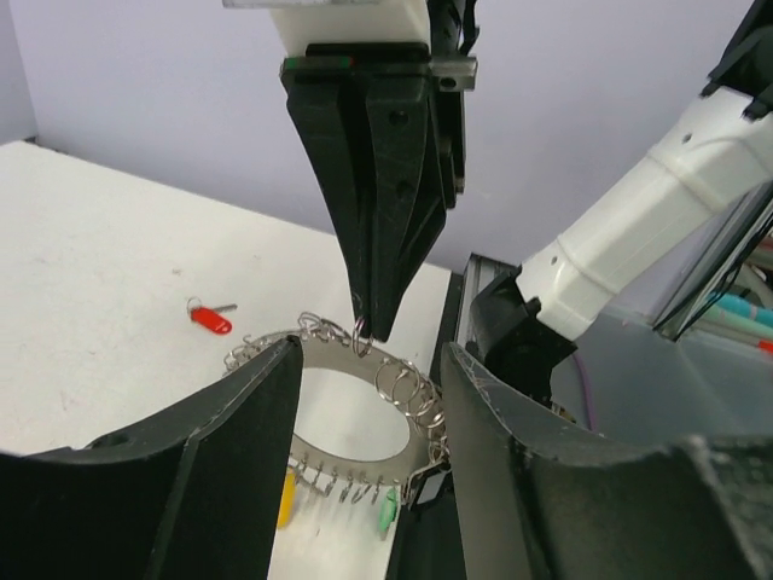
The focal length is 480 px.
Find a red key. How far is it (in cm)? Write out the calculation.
Location: (202, 314)
Endpoints: (193, 309), (230, 331)
Apparent span = √((230 − 193)² + (331 − 309)²) = 43 px
Actual span ≈ 4.7 cm
Distance from the camera = focal length × actual span ÷ apparent span = 480 × 4.7 ÷ 43 = 52.5 cm
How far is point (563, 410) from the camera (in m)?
0.51
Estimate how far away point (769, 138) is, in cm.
28.1
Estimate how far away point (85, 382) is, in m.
0.41
